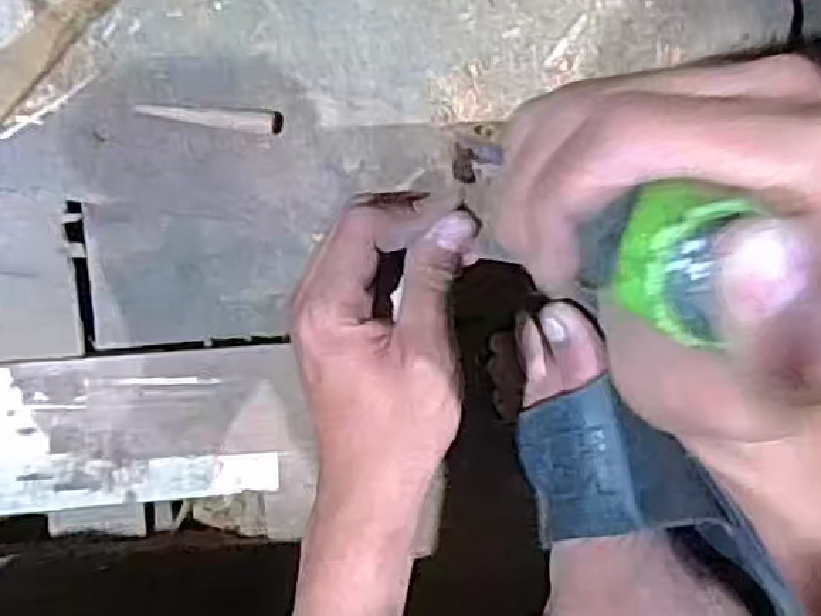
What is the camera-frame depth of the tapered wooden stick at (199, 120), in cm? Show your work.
Edges: (137, 114), (284, 123)
Actual span parallel to the image plane ≈ 6.5 cm
Span in pixels = √((284 - 137)² + (123 - 114)²) = 147 px
Focal length ≈ 910 px
Distance = focal length × actual span / span in pixels = 910 × 6.5 / 147 = 40.2 cm
